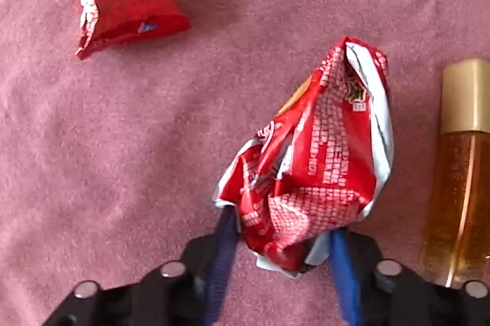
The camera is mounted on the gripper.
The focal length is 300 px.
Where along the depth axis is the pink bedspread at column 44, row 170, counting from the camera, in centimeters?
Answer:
10.1 cm
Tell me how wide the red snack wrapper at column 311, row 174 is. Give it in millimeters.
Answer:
43 mm
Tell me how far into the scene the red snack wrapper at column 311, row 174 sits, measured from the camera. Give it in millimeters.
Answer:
91 mm
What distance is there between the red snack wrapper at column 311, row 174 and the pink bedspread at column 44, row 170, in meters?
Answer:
0.115 m
